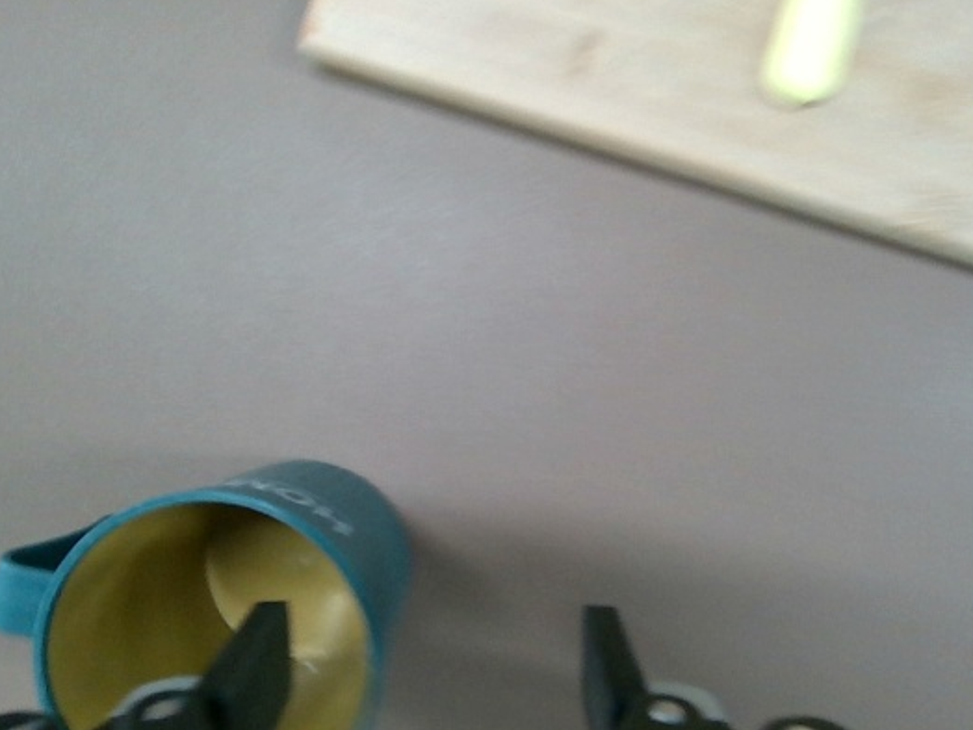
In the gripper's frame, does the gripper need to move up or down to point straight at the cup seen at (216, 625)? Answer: down
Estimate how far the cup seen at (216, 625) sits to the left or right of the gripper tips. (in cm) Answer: left: 8.7 cm
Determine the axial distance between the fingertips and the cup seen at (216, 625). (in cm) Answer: ~9.2 cm
